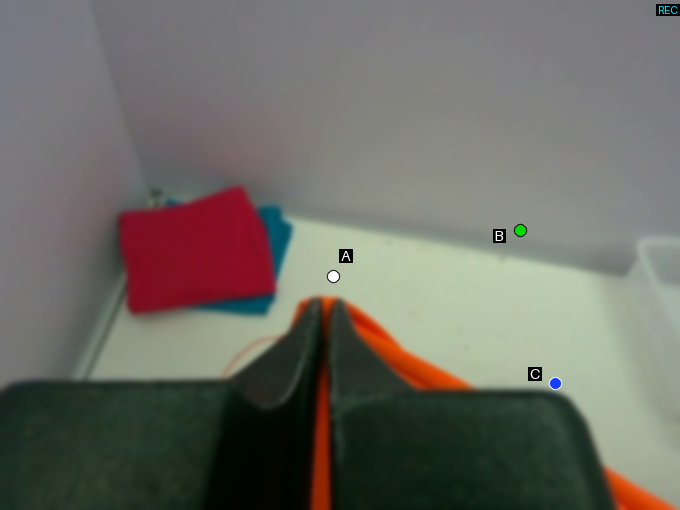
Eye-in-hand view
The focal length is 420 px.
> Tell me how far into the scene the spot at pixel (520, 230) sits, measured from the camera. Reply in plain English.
It's 79.0 centimeters away.
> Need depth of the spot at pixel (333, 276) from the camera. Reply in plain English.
74.0 centimeters.
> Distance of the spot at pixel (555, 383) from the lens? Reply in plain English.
About 68.8 centimeters from the camera.
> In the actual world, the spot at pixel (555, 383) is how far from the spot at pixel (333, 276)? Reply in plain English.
Just about 41.6 centimeters.
